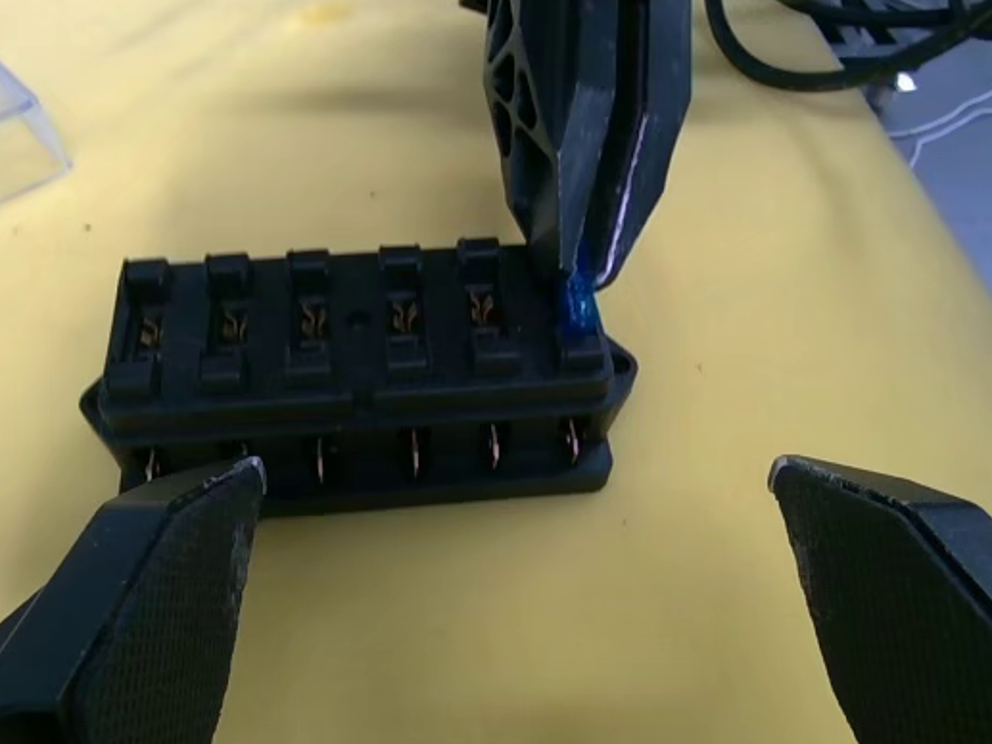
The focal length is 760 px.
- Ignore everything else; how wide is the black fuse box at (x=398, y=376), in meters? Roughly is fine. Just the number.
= 0.05
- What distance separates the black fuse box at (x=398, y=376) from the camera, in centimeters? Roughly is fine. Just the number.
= 13
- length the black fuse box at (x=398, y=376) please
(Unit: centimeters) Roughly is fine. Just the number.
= 10
